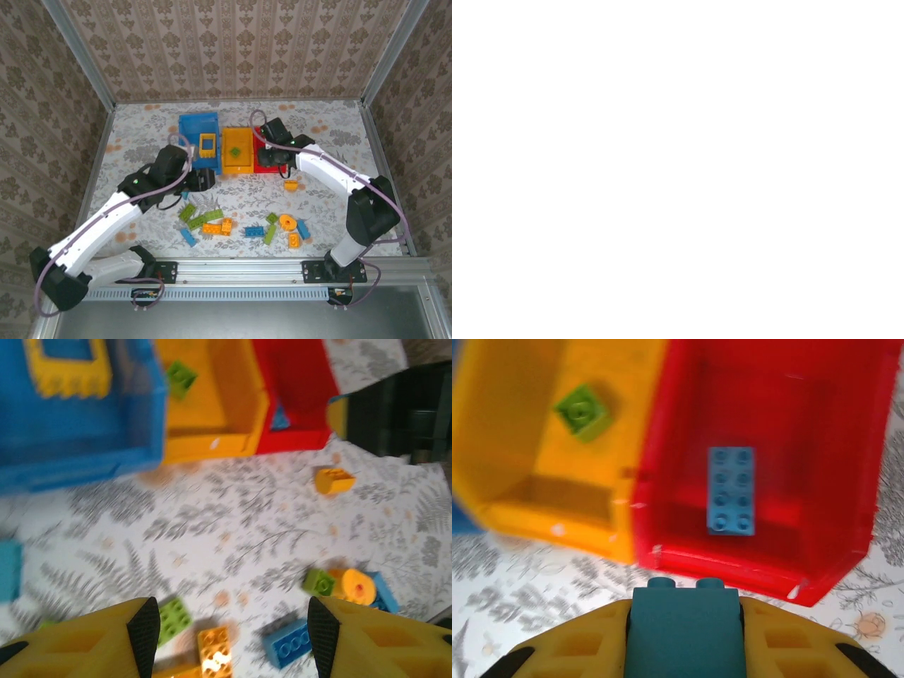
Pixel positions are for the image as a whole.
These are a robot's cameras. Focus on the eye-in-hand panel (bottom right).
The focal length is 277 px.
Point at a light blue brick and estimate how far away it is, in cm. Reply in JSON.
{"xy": [732, 489], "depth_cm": 19.4}
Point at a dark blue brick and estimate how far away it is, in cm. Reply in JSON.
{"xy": [687, 635], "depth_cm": 7.1}
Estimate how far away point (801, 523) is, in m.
0.201
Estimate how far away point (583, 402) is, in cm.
20.8
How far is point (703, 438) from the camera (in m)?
0.219
